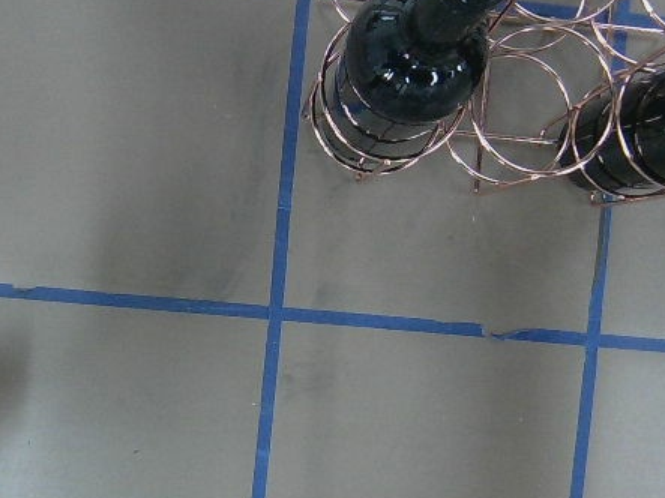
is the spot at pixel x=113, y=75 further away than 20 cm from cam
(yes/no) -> yes
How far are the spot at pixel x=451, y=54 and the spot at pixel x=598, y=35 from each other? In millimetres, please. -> about 236 mm
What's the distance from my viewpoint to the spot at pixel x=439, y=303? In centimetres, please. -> about 52 cm
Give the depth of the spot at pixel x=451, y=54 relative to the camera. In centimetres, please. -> about 34 cm
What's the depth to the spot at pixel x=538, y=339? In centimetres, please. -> about 52 cm
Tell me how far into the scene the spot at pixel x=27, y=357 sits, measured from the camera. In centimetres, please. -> about 48 cm
